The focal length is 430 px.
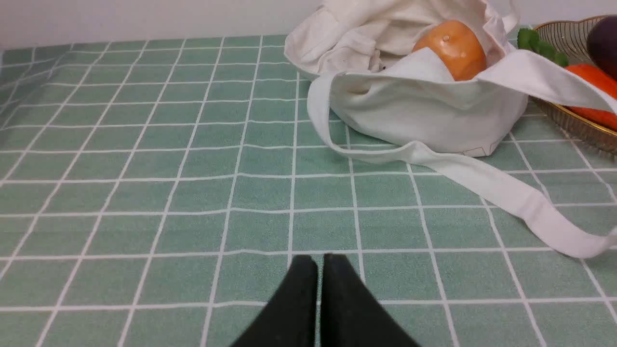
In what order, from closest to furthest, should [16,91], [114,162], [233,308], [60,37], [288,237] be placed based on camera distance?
1. [233,308]
2. [288,237]
3. [114,162]
4. [16,91]
5. [60,37]

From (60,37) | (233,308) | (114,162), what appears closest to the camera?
(233,308)

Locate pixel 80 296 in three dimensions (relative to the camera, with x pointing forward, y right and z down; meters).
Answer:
(0.272, -0.142, 0.073)

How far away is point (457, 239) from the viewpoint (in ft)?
0.976

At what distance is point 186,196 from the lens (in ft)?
1.094

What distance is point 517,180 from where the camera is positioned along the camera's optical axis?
0.311 metres

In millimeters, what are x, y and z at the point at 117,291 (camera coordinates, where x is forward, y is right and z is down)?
(273, -121, 71)

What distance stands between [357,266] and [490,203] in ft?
0.378

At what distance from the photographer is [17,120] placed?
0.415 metres

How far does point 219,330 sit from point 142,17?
0.415 metres

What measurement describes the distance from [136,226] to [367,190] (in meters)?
0.172

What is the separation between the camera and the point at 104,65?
0.490 metres

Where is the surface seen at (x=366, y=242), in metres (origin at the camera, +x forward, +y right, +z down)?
(0.297, 0.038, 0.043)

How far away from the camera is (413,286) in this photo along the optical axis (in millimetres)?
271

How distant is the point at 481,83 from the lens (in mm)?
284

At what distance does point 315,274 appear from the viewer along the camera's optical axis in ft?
0.339

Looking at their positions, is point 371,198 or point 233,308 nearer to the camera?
point 233,308

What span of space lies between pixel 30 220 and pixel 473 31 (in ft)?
1.240

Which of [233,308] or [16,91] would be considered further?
[16,91]

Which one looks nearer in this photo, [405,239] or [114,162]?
[405,239]

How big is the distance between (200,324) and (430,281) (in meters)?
0.142

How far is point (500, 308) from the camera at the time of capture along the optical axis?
25.9 cm

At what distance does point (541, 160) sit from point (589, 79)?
86 mm
